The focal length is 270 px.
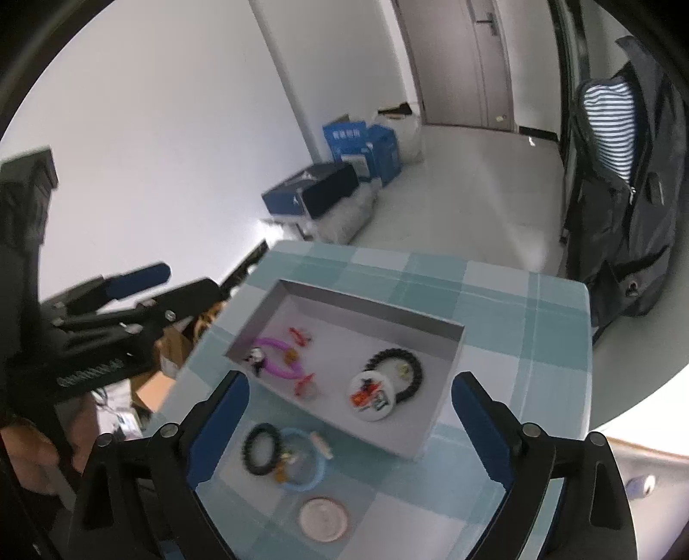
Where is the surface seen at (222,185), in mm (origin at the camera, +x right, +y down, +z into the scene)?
(-510, -445, 889)

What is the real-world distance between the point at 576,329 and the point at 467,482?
176mm

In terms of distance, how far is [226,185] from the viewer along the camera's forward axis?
902mm

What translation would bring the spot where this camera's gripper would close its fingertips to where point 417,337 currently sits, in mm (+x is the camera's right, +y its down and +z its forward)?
(53, -5, 84)

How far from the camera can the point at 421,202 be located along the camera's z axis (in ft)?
3.73

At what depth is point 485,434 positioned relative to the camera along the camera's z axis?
0.07 meters

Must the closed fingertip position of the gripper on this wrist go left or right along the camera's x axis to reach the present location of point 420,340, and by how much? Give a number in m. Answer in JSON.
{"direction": "right", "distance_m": 0.056}

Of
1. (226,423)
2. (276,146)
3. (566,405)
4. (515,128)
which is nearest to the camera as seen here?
(226,423)

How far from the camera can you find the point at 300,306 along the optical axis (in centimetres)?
27.8

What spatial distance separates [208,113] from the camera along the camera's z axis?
0.71m

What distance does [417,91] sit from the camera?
1.72 meters

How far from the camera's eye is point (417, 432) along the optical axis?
0.19m

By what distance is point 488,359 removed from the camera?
20.8 centimetres

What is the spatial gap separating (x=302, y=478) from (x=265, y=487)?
0.04m

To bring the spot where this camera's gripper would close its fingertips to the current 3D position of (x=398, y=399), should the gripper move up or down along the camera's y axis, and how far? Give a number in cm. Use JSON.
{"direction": "down", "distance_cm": 4.6}

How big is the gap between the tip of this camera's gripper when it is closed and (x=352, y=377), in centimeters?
11.0

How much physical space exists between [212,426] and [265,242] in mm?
1126

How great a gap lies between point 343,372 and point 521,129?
2.35m

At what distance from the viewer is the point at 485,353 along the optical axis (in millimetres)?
213

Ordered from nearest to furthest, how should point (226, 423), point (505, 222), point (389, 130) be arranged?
point (226, 423), point (505, 222), point (389, 130)

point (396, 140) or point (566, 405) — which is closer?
point (566, 405)

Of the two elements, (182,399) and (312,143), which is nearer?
(182,399)

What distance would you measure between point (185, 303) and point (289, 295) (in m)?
0.15

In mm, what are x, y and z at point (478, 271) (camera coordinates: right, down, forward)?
(140, -31, 270)

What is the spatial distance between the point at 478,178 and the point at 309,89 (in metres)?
0.99

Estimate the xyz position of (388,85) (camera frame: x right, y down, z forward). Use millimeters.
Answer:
(278, -1612, 1521)

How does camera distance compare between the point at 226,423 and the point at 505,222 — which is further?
the point at 505,222
